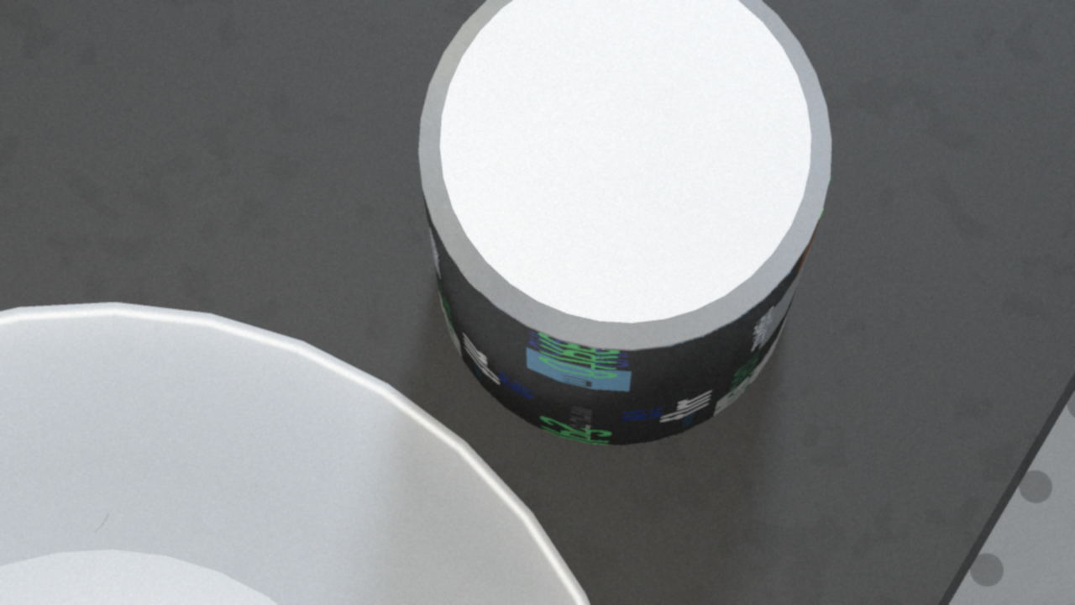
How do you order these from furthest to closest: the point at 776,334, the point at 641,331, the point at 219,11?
1. the point at 219,11
2. the point at 776,334
3. the point at 641,331

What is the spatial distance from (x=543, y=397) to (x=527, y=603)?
44 millimetres

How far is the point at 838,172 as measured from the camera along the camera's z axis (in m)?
0.688

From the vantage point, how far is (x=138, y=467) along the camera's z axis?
2.183ft

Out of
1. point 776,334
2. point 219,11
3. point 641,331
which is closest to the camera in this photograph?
point 641,331

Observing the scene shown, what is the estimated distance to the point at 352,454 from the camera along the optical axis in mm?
658

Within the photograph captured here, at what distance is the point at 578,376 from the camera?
602 millimetres

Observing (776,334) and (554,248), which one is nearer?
(554,248)

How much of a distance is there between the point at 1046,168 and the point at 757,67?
0.130 meters

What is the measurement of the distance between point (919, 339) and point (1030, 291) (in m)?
0.026

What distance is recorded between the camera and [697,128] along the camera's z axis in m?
0.576

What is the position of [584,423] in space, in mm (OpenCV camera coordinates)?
(9, 24, 649)

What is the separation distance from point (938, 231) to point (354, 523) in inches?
5.45

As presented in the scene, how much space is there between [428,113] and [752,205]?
0.060m

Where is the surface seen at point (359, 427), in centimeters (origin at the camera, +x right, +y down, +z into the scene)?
(-3.6, 2.5, 65.7)

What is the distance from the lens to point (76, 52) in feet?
2.279

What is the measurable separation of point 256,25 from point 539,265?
0.148 m

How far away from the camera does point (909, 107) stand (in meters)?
0.691

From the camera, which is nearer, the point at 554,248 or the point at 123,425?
the point at 554,248

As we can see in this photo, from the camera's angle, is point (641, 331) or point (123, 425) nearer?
point (641, 331)

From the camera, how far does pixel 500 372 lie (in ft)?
2.090

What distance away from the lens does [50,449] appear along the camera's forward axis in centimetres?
66.5

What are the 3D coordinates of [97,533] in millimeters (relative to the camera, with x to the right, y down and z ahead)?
(-91, 48, 667)
